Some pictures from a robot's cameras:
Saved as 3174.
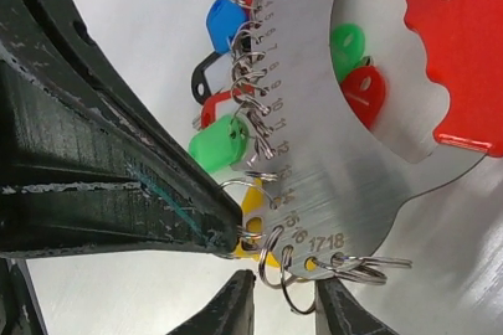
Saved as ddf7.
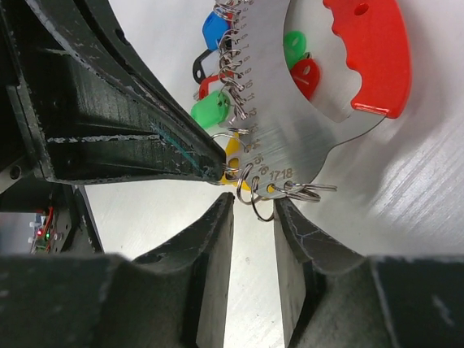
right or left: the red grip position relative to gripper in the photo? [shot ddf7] right
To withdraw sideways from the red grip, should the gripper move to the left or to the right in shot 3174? left
